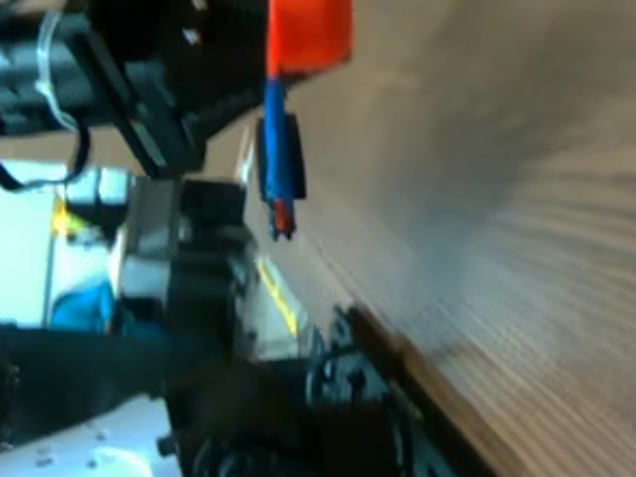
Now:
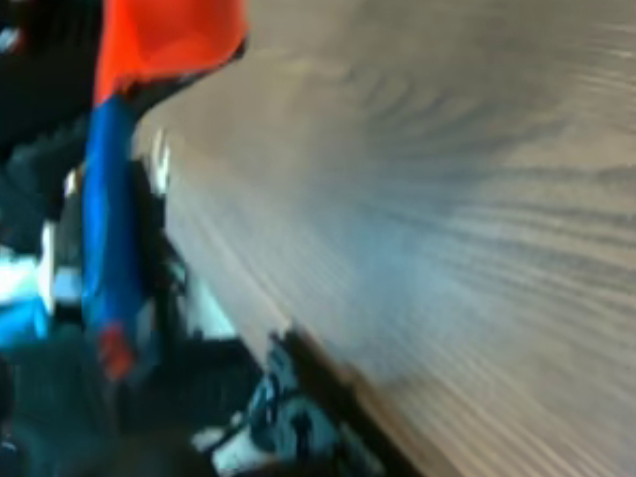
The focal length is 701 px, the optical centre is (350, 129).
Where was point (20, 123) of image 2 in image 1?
[191, 96]
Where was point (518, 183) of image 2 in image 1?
[552, 184]
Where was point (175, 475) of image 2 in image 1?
[258, 392]
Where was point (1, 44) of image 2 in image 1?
[190, 39]
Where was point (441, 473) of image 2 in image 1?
[472, 423]
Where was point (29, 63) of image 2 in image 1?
[203, 54]
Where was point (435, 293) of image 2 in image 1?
[479, 273]
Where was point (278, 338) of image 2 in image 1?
[341, 311]
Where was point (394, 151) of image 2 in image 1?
[455, 155]
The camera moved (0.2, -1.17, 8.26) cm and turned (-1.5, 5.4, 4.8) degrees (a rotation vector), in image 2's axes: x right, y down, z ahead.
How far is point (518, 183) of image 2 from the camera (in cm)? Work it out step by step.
Same point in image 1: (552, 184)
Lens distortion: small
Corrected for the turn = (552, 184) rotated by (1.5, -5.4, -4.8) degrees = (485, 151)
Parallax in x = 485 - 518 = -33 px
Pixels from centre = 485 - 350 = 135 px
Depth = (focal length * move right - pixels from centre * move ahead) / parallax = (701 * 0.2 - 135 * 8.26) / (-33) = (140.2 - 1115.1) / (-33) = -974.9 / (-33) = 29.5 cm
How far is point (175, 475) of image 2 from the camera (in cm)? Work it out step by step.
Same point in image 1: (258, 392)
Lens distortion: small
Corrected for the turn = (258, 392) rotated by (1.5, -5.4, -4.8) degrees = (213, 385)
Parallax in y = 385 - 475 = -90 px
Pixels from centre = 385 - 129 = 256 px
Depth = (focal length * move down - pixels from centre * move ahead) / parallax = (701 * (-1.17) - 256 * 8.26) / (-90) = (-820.17 - 2114.56) / (-90) = -2934.73 / (-90) = 32.6 cm
